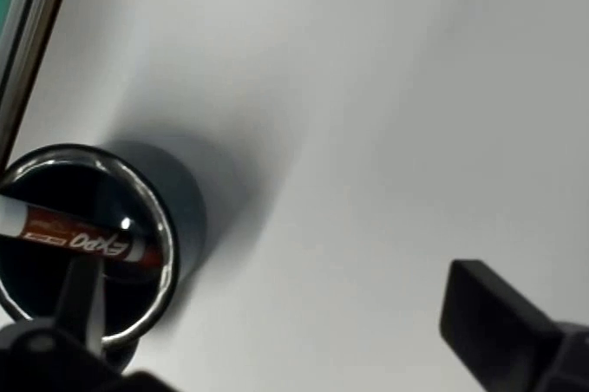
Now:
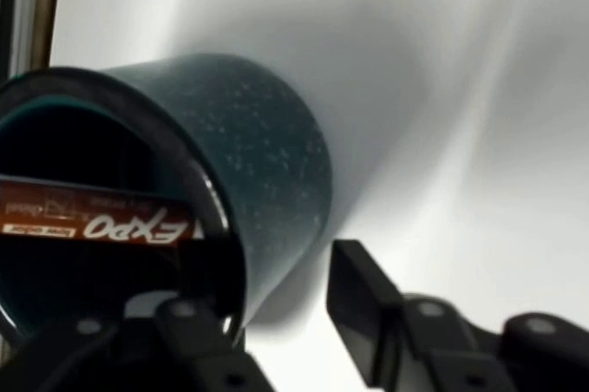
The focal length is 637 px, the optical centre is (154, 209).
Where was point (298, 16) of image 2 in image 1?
[195, 128]
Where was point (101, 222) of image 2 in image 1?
[81, 237]
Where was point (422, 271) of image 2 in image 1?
[254, 285]
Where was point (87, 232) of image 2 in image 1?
[72, 243]
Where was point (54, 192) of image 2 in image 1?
[58, 216]
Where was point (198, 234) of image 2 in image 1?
[135, 251]
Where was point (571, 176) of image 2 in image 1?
[332, 233]
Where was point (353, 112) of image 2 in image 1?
[222, 188]
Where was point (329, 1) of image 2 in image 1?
[213, 123]
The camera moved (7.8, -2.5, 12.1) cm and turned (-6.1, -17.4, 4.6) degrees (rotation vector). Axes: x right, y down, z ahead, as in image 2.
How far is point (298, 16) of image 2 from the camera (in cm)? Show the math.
Match in image 1: (195, 128)
Lens distortion: small
Corrected for the turn = (195, 128) rotated by (6.1, 17.4, -4.6) degrees = (392, 38)
Disparity in x = 392 - 298 = 94 px
Pixels from centre = 392 - 154 = 238 px
Depth = (focal length · move right - pixels from centre · move ahead) / disparity = (637 · 7.8 - 238 · 12.1) / 94 = (4968.6 - 2879.8) / 94 = 2088.8 / 94 = 22.2 cm
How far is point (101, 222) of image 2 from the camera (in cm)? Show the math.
Match in image 1: (81, 237)
Lens distortion: small
Corrected for the turn = (81, 237) rotated by (6.1, 17.4, -4.6) degrees = (276, 167)
Disparity in x = 276 - 101 = 175 px
Pixels from centre = 276 - 154 = 122 px
Depth = (focal length · move right - pixels from centre · move ahead) / disparity = (637 · 7.8 - 122 · 12.1) / 175 = (4968.6 - 1476.2) / 175 = 3492.4 / 175 = 20.0 cm
